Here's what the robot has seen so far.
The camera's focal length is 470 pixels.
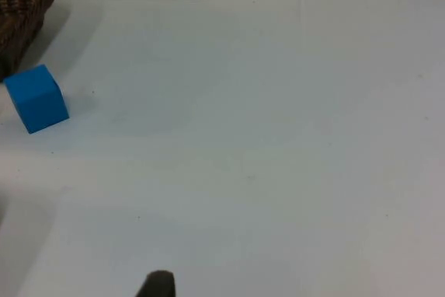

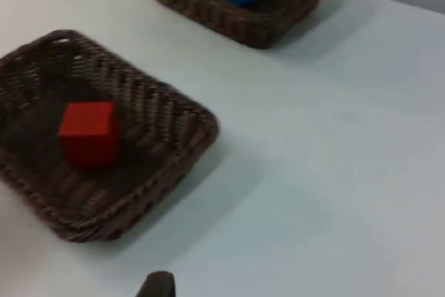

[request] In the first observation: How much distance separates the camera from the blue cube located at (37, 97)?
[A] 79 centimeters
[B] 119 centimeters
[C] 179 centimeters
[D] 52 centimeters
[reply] [D] 52 centimeters
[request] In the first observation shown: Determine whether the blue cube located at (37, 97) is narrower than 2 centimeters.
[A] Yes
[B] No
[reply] [B] No
